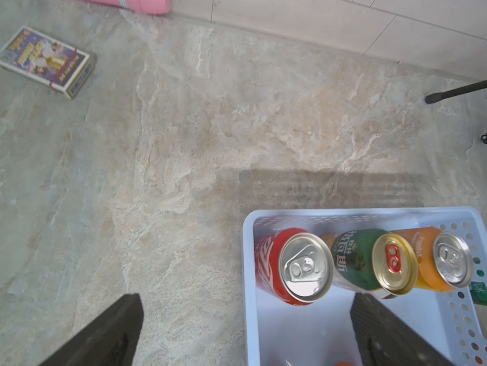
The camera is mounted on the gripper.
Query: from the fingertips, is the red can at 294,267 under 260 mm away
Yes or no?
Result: yes
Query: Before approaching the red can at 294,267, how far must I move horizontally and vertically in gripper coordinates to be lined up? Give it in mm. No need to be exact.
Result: right 40 mm / down 69 mm
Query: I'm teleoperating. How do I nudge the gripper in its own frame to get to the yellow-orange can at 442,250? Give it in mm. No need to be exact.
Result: right 203 mm / down 88 mm / forward 115 mm
